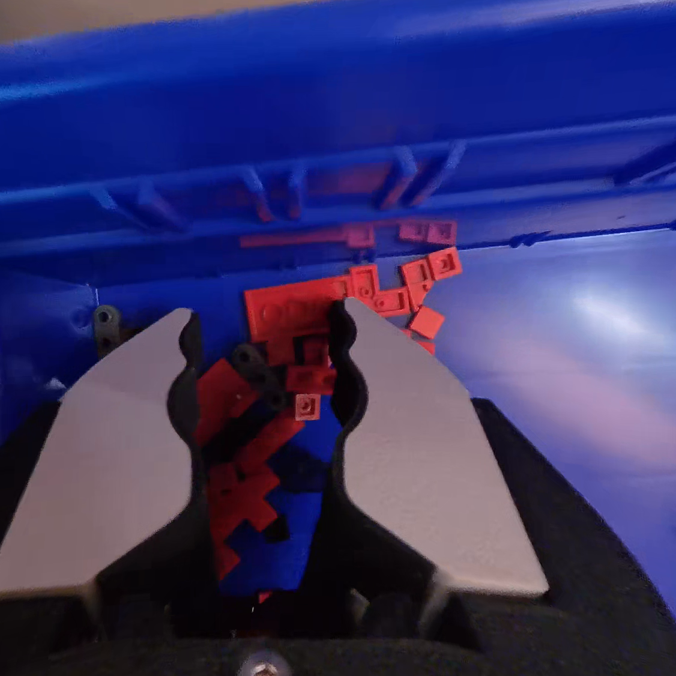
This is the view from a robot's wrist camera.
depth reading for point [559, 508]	8 centimetres
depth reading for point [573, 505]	8 centimetres
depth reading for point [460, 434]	9 centimetres
